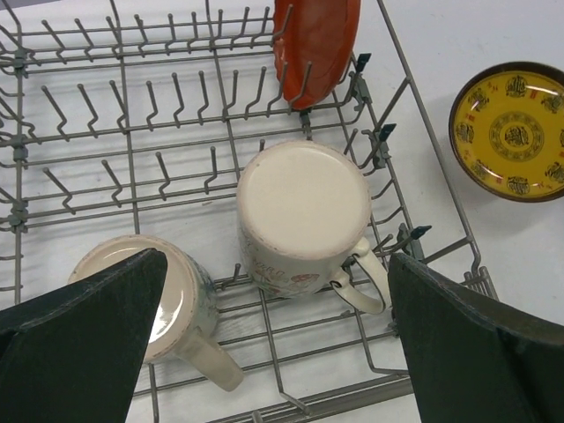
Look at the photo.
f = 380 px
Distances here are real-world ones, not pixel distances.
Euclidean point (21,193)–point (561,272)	61.2 cm.
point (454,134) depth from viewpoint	39.1 cm.
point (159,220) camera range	41.0 cm.
